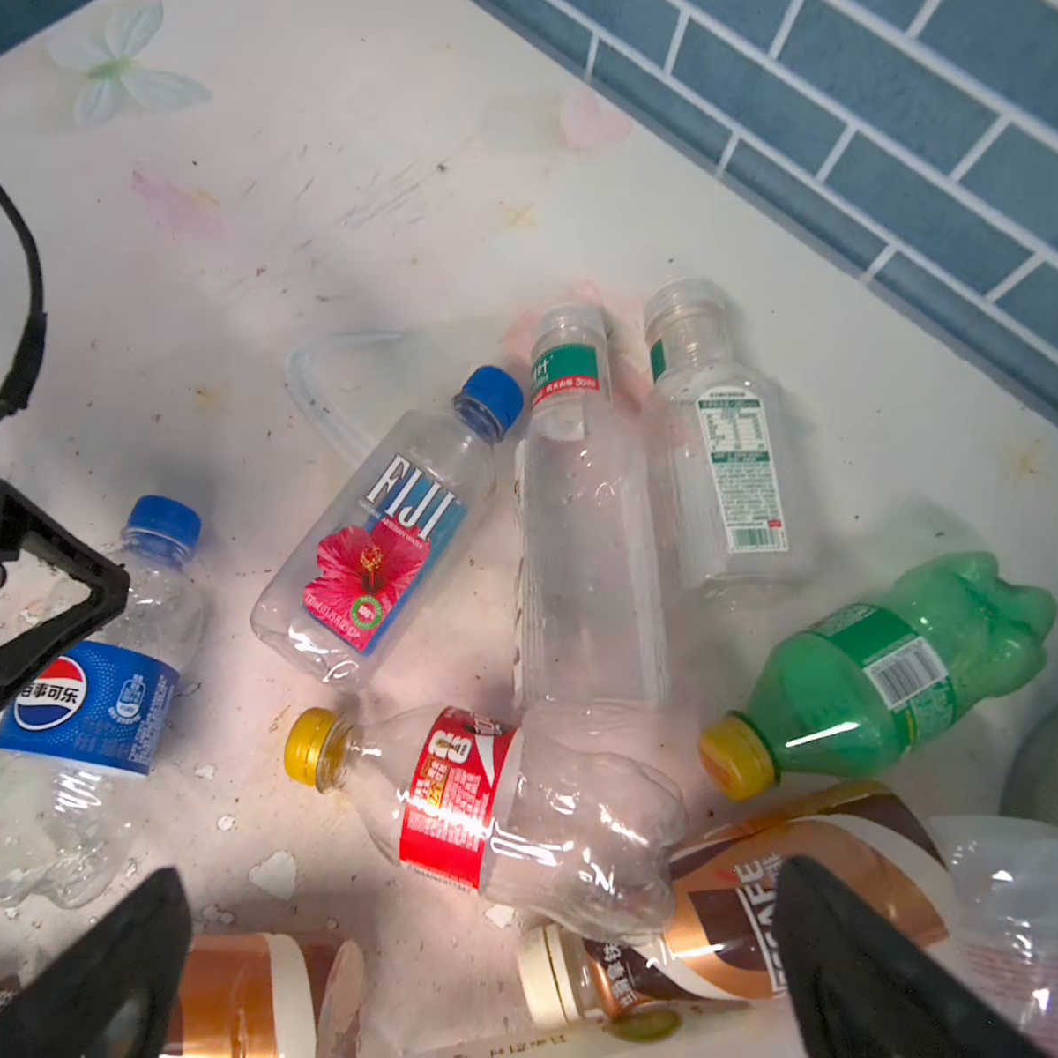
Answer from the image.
(1) Along whichever side is longest, how long is the green bottle? No need to be exact.
Solution: Best guess, 6 inches.
(2) From this vantage point, how far off is the green bottle? No need to be exact.
Solution: The green bottle sits about 10 inches away.
(3) Distance of the blue label @ (x=86, y=714) from the lens? No need to be exact.
Solution: The depth is 9 inches.
